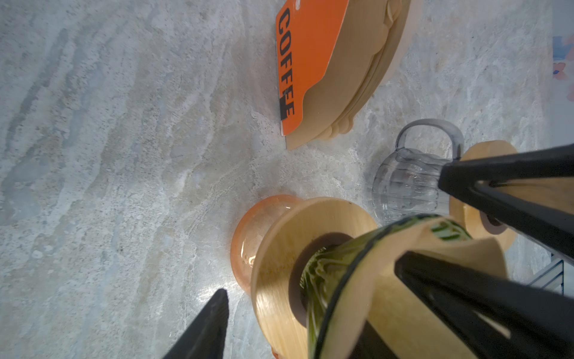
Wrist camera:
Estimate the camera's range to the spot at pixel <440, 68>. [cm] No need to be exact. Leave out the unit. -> 31
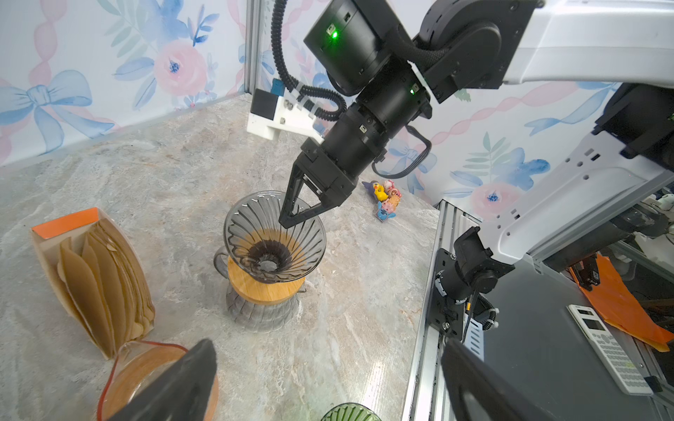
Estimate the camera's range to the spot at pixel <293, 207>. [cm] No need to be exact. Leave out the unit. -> 29
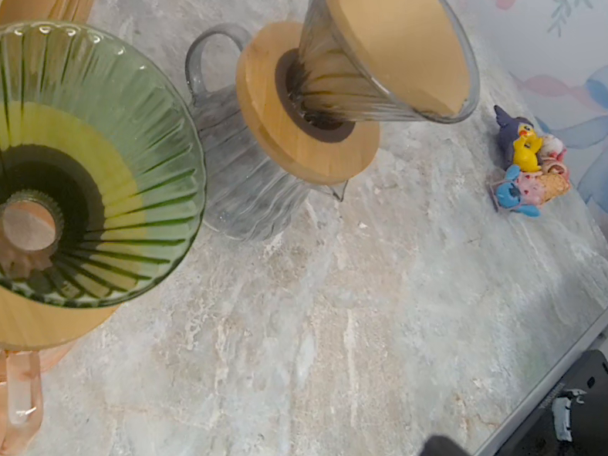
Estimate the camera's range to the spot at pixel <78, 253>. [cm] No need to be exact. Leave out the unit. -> 20
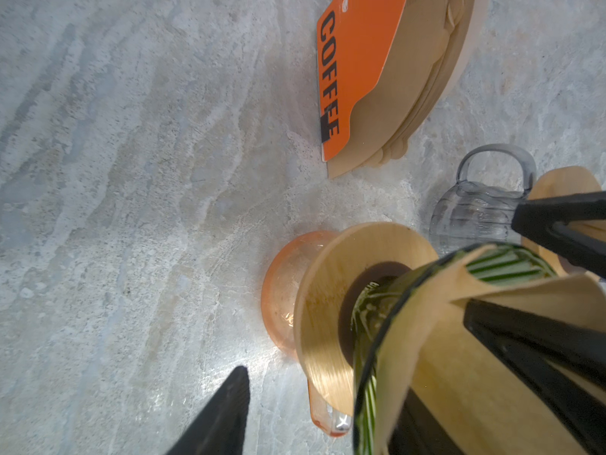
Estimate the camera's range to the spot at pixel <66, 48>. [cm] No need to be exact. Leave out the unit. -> 18
